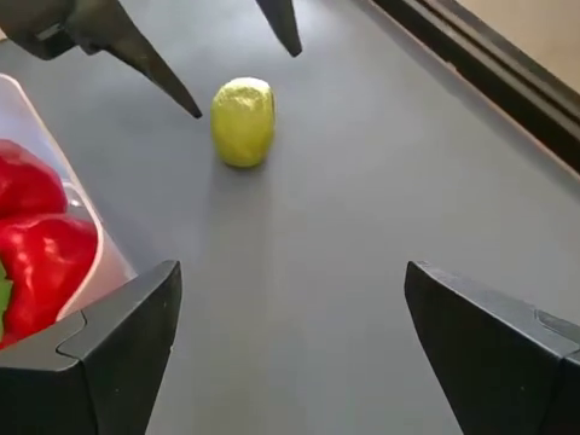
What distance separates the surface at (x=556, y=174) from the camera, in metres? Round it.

Looks like 0.26 metres.

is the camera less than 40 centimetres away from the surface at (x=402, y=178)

yes

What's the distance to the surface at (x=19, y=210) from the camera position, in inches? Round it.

It's roughly 7 inches from the lens.

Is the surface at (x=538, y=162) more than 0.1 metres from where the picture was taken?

yes

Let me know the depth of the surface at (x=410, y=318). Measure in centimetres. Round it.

Depth: 21 centimetres.

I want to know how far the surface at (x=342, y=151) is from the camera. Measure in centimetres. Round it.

Depth: 27 centimetres.

